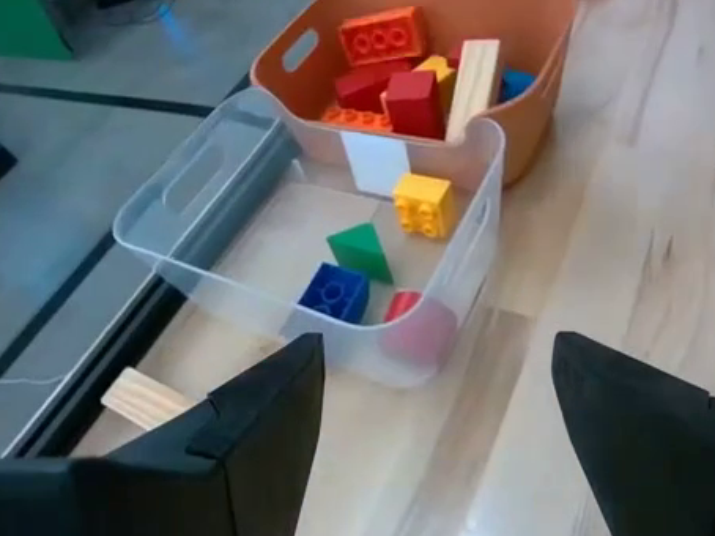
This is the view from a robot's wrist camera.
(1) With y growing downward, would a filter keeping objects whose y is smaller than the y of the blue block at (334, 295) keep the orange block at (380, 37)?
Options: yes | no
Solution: yes
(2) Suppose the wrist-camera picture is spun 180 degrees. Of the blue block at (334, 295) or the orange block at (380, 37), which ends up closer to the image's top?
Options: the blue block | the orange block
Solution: the blue block
